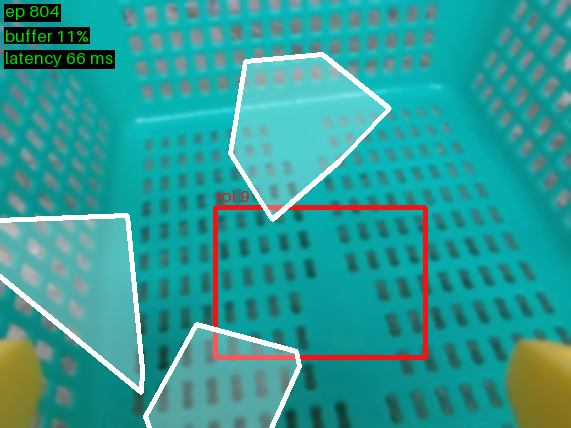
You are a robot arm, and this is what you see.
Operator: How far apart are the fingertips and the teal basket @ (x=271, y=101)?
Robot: Something like 244 mm.
